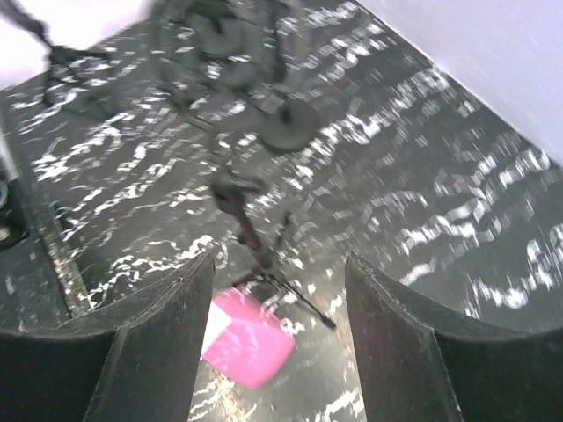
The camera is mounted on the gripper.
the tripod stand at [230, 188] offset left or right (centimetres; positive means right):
-3.2
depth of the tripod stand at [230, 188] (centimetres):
22.3
